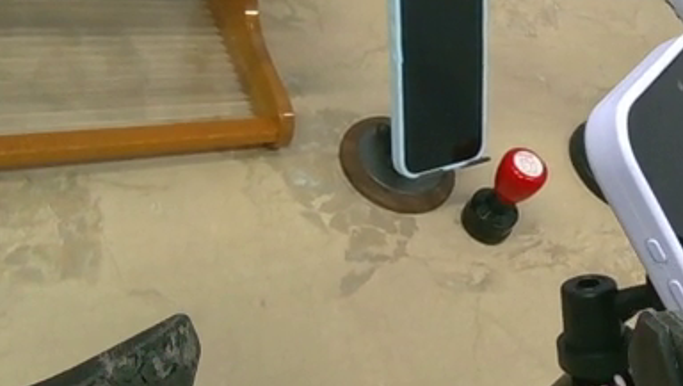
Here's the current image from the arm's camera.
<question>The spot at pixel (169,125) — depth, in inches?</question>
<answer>I'd say 20.9 in.</answer>
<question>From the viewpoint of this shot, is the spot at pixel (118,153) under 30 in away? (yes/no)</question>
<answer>yes</answer>
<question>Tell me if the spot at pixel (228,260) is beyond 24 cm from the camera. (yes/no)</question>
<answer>yes</answer>
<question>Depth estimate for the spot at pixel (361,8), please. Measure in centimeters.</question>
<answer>It's about 71.5 cm away.</answer>
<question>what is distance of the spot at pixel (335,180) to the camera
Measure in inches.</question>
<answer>It's roughly 22.6 in from the lens.</answer>
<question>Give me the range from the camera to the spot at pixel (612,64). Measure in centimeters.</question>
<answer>Looks like 79.0 cm.</answer>
